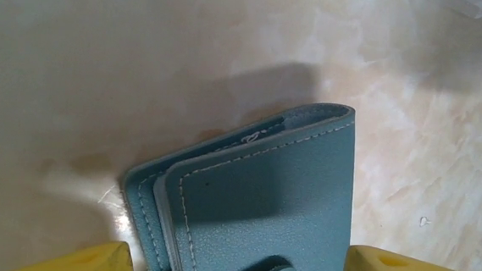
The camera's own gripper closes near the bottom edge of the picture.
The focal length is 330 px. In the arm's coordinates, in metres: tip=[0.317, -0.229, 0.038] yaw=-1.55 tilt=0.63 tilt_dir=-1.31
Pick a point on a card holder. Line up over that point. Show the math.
Card holder: pixel (242, 213)
Going straight down, the gripper lands at: (233, 255)
Error right in the picture ≈ 0.003 m
Error up in the picture ≈ 0.013 m
Picture right, in the arm's axes = (cos(yaw), sin(yaw)) = (cos(-1.55), sin(-1.55)) = (0.021, -1.000)
Picture up, in the arm's axes = (-sin(yaw), cos(yaw)) = (1.000, 0.021)
Move = error right · picture right + error up · picture up = 0.003 · (0.021, -1.000) + 0.013 · (1.000, 0.021) = (0.013, -0.003) m
New position = tip + move = (0.317, -0.229) + (0.013, -0.003) = (0.330, -0.232) m
Length of the move = √(0.013² + (-0.003)²) = 0.013 m
Lined up before the move (within 0.02 m)? 0.013 < 0.02, so yes
